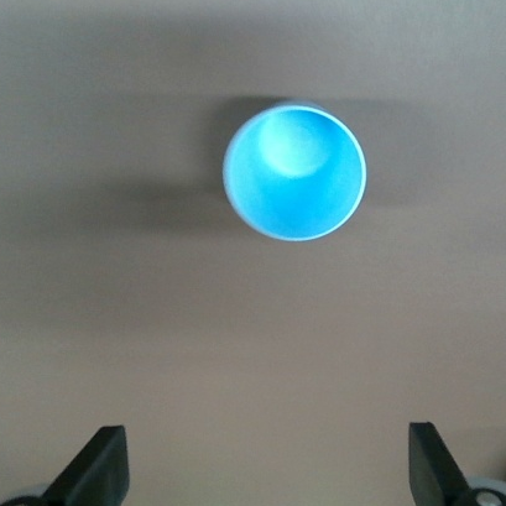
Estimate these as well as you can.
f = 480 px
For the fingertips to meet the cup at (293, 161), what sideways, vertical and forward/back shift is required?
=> 7mm right, then 105mm up, then 189mm forward
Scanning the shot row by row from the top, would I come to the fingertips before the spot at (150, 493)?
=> yes
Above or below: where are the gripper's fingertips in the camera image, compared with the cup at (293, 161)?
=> below
